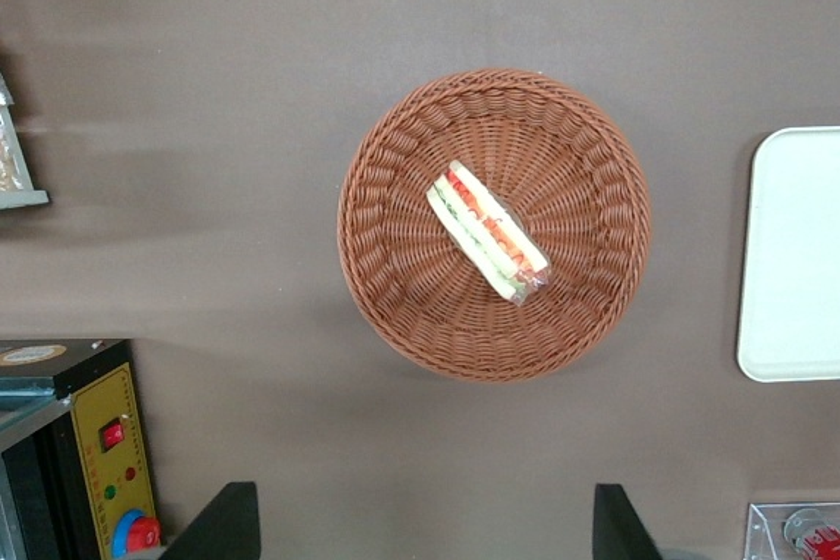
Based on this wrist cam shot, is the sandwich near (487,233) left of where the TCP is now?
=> Nope.
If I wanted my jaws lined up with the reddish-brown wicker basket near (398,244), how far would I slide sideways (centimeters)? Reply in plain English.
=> To line the gripper up with the reddish-brown wicker basket near (398,244), it needs to move 6.2 centimeters to the left.
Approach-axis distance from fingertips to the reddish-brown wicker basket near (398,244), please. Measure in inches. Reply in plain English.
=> Projected onto the approach axis, the distance from the fingertips to the reddish-brown wicker basket near (398,244) comes to 16.9 inches.
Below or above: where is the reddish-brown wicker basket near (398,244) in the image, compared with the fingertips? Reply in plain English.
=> In the image, the reddish-brown wicker basket near (398,244) is above the fingertips.
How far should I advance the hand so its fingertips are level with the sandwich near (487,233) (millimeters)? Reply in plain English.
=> Counting only the direction the gripper points, the sandwich near (487,233) is ahead of the jaw tips by 344 millimeters.
